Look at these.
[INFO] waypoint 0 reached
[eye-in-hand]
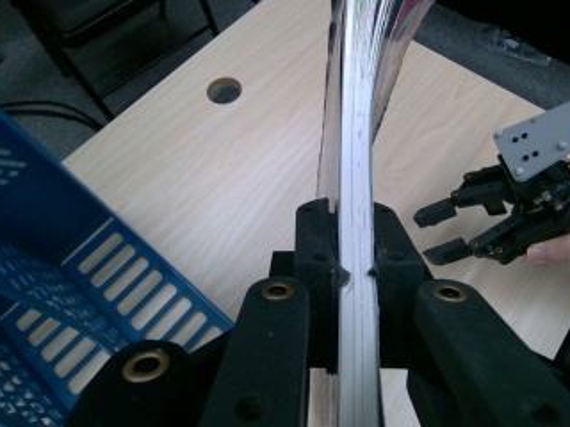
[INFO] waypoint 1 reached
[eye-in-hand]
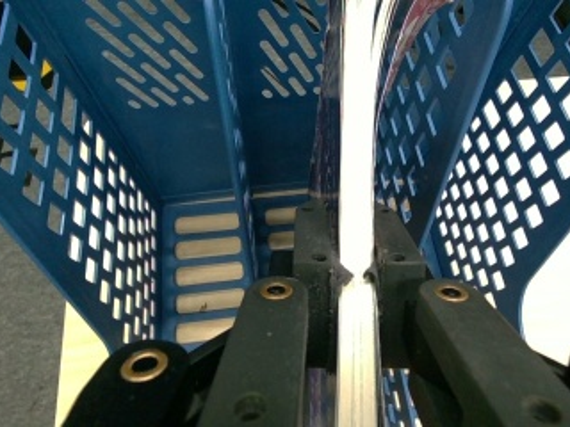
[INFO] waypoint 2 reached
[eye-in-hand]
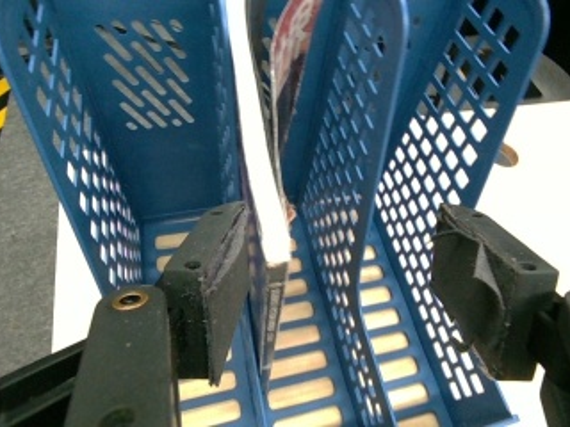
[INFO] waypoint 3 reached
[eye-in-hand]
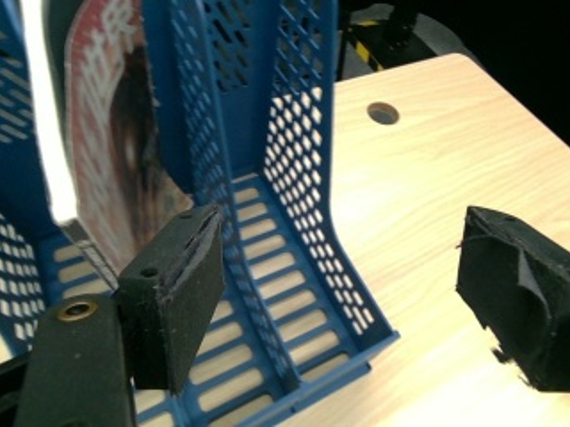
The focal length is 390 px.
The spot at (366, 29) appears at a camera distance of 173.8 centimeters.
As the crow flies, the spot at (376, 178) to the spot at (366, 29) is 148.9 centimeters.
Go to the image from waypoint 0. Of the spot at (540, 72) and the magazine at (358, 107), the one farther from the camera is the spot at (540, 72).
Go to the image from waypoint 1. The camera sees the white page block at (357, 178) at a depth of 8.7 centimeters.
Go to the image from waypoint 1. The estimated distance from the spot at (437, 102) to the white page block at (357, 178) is 9.0 centimeters.
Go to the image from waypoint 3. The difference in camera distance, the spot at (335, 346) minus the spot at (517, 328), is 29.5 centimeters.
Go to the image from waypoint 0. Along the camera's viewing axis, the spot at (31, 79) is 150.5 centimeters out.
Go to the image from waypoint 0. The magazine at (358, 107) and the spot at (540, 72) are 154.4 centimeters apart.
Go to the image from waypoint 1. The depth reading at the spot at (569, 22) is 18.4 centimeters.
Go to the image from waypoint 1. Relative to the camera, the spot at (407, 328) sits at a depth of 7.9 centimeters.
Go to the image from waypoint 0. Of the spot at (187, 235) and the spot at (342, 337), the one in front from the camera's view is the spot at (342, 337).
